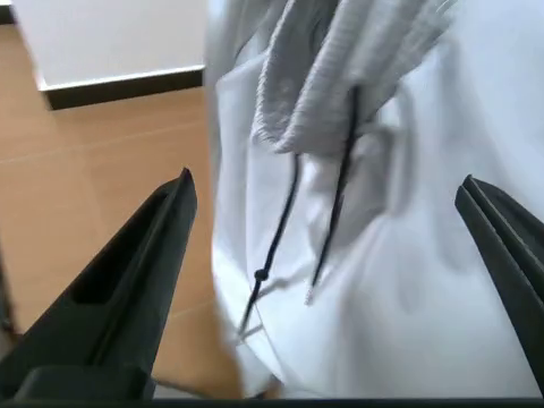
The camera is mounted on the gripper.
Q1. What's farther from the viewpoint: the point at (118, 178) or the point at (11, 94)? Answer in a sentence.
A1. From the camera's viewpoint, the farther of the point at (118, 178) and the point at (11, 94) is the point at (11, 94).

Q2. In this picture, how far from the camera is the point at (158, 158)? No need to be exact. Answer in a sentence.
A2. The point at (158, 158) has a depth from the camera of 1.4 metres.

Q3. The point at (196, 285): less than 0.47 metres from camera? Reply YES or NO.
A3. NO.

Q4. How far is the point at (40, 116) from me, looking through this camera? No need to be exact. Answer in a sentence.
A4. In camera coordinates, the point at (40, 116) has a depth of 1.6 metres.

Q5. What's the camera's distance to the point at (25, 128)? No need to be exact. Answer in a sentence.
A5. The point at (25, 128) lies at roughly 1.5 metres from the camera.

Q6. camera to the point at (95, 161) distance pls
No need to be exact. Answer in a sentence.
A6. The distance from the camera to the point at (95, 161) is 1.4 metres.

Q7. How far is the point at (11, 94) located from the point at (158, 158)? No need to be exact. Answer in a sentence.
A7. The distance of the point at (11, 94) from the point at (158, 158) is about 0.8 metres.

